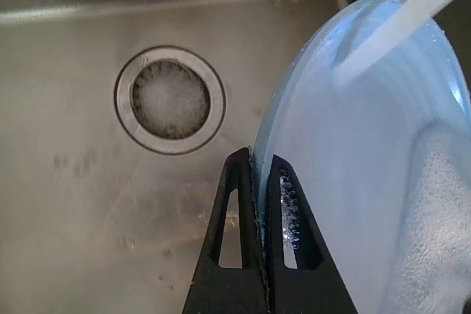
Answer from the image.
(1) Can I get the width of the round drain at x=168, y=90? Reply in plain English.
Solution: Around 10.7 centimetres, I'd say.
